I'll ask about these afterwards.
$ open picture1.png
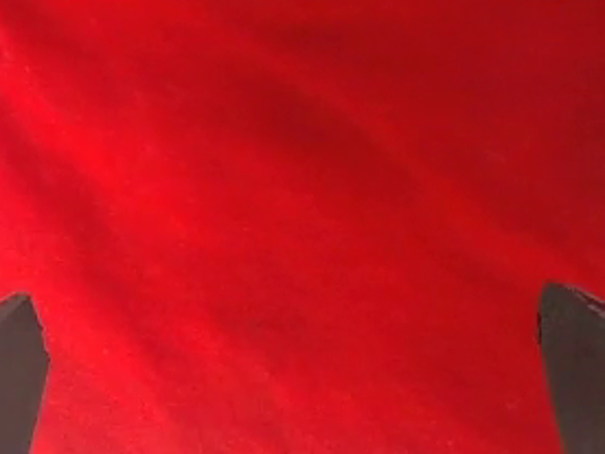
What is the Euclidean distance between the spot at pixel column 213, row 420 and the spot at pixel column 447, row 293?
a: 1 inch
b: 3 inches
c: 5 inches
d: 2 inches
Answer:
b
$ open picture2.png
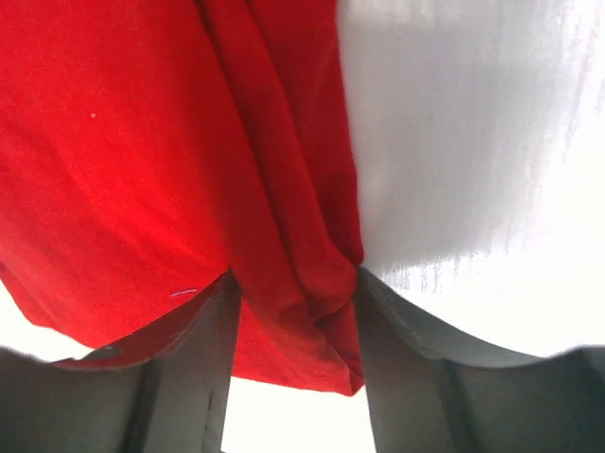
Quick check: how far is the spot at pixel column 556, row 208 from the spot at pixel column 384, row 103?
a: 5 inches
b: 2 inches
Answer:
b
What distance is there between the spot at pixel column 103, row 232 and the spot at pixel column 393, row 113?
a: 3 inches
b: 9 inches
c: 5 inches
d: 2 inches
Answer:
c
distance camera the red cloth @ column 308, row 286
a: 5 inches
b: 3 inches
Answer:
a
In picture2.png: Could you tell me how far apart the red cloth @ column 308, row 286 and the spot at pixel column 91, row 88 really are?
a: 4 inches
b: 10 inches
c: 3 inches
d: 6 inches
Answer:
a
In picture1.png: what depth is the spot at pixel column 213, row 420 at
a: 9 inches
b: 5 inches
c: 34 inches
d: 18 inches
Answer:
a
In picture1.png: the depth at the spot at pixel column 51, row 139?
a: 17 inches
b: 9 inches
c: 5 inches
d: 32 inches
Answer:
b
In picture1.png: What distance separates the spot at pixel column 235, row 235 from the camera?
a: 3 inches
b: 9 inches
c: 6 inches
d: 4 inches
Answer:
b
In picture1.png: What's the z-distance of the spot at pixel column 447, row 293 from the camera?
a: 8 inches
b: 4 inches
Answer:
a
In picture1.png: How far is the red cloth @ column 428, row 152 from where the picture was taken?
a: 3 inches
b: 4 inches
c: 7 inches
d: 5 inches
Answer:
c
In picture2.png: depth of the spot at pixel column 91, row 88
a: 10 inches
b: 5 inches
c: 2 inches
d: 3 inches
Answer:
b
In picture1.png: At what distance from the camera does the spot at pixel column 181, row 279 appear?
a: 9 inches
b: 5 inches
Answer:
a
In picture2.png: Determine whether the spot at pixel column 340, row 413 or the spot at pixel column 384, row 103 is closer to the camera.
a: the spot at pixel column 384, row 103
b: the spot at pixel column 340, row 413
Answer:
a
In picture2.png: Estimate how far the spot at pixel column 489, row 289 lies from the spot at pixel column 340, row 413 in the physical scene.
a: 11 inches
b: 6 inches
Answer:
b
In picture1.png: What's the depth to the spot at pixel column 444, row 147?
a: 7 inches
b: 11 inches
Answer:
a
